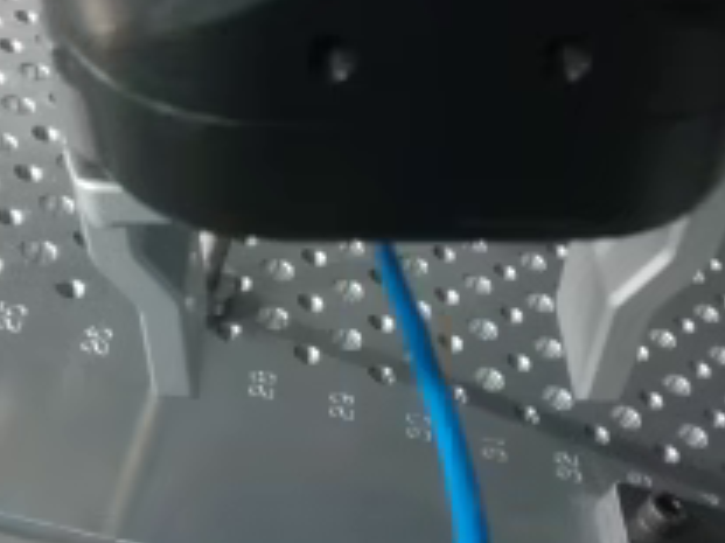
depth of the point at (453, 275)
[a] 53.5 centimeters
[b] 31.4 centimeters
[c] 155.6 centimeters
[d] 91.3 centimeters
[b] 31.4 centimeters
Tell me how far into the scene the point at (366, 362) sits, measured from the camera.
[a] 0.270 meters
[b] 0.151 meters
[a] 0.270 meters
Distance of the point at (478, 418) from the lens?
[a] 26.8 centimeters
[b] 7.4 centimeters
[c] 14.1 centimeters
[a] 26.8 centimeters
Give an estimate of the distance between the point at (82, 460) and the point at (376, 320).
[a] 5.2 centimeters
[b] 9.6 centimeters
[b] 9.6 centimeters
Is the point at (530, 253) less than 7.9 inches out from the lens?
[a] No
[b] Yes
[a] No
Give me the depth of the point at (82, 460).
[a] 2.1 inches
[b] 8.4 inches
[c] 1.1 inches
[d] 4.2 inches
[b] 8.4 inches
